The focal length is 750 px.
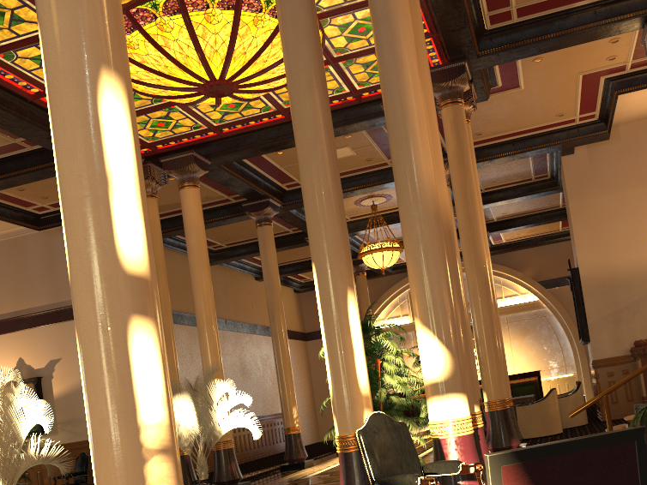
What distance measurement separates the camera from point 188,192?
44.0 feet

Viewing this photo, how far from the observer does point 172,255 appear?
20471 millimetres

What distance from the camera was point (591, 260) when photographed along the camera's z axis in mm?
16011

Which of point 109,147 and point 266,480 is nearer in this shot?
point 109,147

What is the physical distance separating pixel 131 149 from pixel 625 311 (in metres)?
14.4

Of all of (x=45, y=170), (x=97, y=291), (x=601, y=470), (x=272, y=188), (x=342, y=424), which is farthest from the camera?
(x=272, y=188)

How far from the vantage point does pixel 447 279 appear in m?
6.22

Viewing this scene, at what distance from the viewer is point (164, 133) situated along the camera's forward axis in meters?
13.3

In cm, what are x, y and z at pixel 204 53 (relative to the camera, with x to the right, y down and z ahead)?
(-146, -226, 979)

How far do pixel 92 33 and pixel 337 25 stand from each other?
24.6 feet

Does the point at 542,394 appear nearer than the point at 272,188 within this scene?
No

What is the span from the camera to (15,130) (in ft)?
38.4

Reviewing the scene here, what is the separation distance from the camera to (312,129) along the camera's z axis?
6705 mm

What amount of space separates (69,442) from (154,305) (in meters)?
14.7

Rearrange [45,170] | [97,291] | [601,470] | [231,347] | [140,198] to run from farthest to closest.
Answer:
[231,347], [45,170], [140,198], [97,291], [601,470]

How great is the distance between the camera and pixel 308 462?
611 inches

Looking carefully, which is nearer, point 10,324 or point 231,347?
point 10,324

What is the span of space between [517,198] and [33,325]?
12.2m

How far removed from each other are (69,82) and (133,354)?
1.15m

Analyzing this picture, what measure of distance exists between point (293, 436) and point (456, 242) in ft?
17.4

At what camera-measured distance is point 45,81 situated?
340 centimetres

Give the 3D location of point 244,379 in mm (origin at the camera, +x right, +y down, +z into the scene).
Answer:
(-2414, 4233, 23037)

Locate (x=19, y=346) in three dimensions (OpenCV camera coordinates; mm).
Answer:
(-6805, 2385, 17275)
